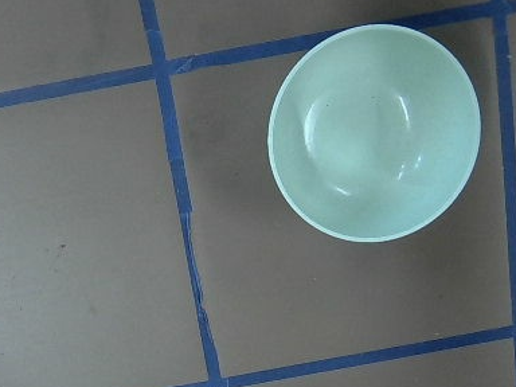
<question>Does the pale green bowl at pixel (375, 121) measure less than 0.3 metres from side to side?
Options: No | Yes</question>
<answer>Yes</answer>
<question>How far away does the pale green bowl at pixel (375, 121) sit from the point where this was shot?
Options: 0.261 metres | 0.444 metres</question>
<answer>0.444 metres</answer>
